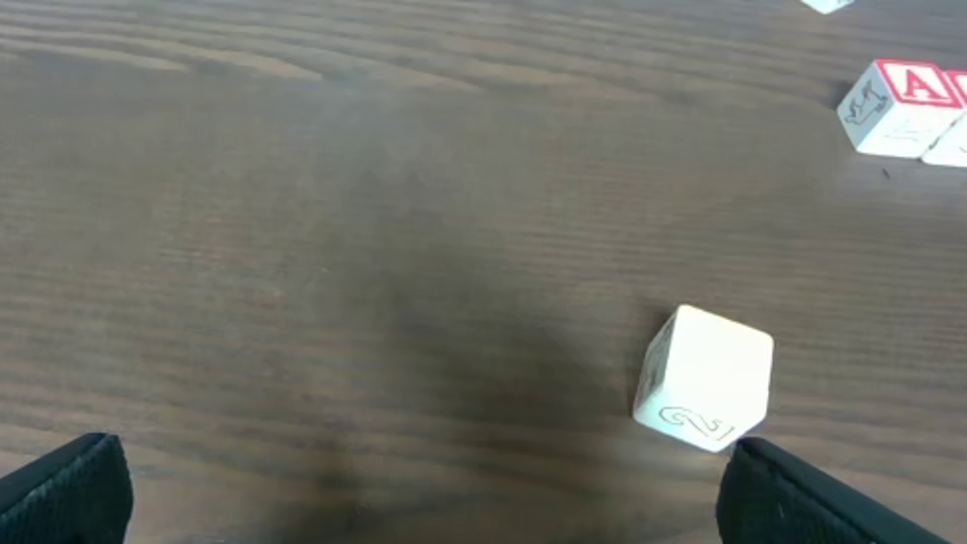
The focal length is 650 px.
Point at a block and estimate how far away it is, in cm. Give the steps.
Position in the image: (707, 358)
Endpoints: (685, 442), (728, 320)
Size in the image = sqrt((728 - 685)^2 + (442 - 320)^2) = 129 px
Actual size ≈ 4.1 cm
Depth = focal length * actual size / size in the image = 650 * 4.1 / 129 = 20.7 cm
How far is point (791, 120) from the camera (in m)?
0.30
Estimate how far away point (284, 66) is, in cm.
29.7
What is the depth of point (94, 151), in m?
0.26
